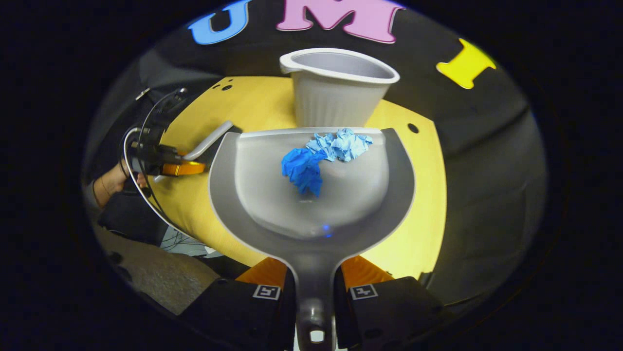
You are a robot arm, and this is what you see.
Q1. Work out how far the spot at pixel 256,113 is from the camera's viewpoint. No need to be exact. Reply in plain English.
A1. The spot at pixel 256,113 is at a depth of 29 centimetres.

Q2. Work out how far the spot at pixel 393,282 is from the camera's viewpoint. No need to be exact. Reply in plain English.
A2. The spot at pixel 393,282 is at a depth of 6 centimetres.

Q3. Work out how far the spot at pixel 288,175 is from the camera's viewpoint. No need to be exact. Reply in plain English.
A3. The spot at pixel 288,175 is at a depth of 17 centimetres.

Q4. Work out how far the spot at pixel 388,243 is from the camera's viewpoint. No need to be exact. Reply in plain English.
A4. The spot at pixel 388,243 is at a depth of 20 centimetres.

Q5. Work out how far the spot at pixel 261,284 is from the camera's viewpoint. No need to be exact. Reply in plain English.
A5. The spot at pixel 261,284 is at a depth of 7 centimetres.

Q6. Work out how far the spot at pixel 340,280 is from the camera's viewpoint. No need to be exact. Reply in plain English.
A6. The spot at pixel 340,280 is at a depth of 8 centimetres.

